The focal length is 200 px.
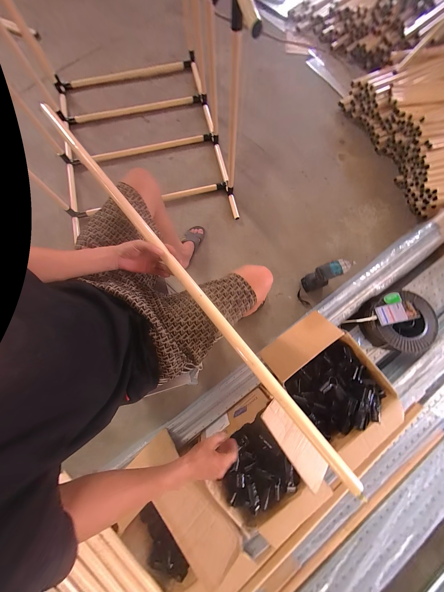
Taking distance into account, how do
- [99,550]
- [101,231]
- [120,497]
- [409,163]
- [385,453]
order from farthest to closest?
[409,163] > [385,453] > [99,550] > [101,231] > [120,497]

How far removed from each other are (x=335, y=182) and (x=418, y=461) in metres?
1.373

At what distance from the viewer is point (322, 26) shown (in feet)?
4.248

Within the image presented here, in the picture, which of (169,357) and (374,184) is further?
(374,184)

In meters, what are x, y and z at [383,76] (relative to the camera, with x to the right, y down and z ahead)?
(0.907, -1.231, 1.108)

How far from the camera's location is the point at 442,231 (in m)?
0.882

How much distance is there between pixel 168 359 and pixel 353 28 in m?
2.229

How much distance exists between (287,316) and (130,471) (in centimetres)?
80.8

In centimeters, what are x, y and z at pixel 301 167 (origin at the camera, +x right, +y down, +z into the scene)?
(47.5, -76.5, 117.9)

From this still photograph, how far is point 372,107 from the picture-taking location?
111.2 centimetres

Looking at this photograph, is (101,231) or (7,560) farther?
(101,231)

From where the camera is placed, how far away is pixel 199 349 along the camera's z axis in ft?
1.550

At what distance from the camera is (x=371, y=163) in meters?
1.159

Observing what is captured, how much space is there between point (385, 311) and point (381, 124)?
112.2 cm

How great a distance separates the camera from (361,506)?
734 mm

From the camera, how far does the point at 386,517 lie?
732 mm

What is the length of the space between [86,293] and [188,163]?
1099 millimetres

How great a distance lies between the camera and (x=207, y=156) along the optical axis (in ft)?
3.746

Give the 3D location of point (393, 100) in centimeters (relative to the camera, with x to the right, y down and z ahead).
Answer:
(91.6, -104.1, 105.3)

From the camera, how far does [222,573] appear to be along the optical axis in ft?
1.887

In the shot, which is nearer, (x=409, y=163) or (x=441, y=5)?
(x=409, y=163)

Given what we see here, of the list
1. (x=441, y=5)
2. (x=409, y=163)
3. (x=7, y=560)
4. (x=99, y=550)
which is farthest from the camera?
(x=441, y=5)

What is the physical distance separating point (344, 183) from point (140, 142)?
1206 mm
